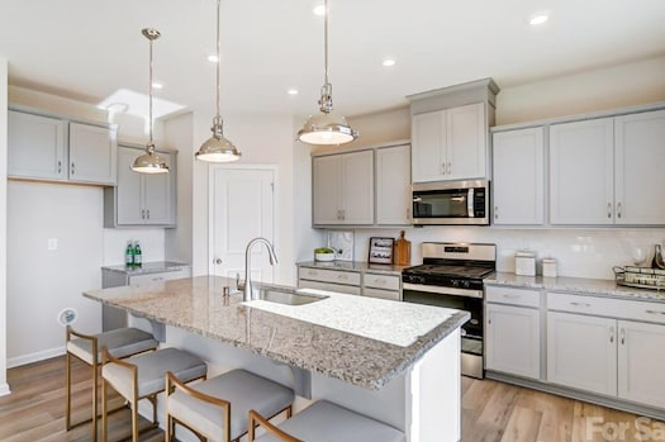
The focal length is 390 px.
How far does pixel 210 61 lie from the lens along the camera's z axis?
123 inches

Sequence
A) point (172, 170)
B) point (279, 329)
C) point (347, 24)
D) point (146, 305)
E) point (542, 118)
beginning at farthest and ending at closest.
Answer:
1. point (172, 170)
2. point (542, 118)
3. point (347, 24)
4. point (146, 305)
5. point (279, 329)

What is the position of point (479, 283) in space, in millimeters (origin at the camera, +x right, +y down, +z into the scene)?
(1266, 539, 3453)

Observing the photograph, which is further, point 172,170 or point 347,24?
point 172,170

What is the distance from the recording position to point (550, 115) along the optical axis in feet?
12.1

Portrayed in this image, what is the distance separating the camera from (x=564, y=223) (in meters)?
3.39

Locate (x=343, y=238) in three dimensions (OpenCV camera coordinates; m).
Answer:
(0.13, 0.22, 4.94)

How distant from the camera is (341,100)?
418cm

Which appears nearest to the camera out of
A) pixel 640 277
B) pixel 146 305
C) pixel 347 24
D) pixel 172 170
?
pixel 146 305

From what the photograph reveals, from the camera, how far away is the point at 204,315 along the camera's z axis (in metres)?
1.95

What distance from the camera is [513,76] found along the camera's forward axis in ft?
11.7

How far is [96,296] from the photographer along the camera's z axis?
2359 mm

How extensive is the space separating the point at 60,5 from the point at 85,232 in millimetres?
2628

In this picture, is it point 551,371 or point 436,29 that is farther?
point 551,371

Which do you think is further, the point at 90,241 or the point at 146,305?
the point at 90,241

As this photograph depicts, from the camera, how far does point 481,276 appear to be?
3.52m

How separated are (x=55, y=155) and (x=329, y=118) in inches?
126

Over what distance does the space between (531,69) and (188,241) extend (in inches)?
152

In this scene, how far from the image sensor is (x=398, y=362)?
1366mm

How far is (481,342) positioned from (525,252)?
0.94 metres

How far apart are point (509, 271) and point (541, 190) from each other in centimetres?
86

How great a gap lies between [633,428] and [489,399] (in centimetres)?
89

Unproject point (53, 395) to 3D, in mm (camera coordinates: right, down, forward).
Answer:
(-2239, 1403, 3000)
